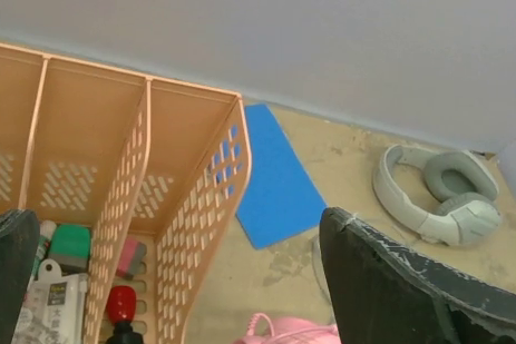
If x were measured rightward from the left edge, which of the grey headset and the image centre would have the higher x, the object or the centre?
the object
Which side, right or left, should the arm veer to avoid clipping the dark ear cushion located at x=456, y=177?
left
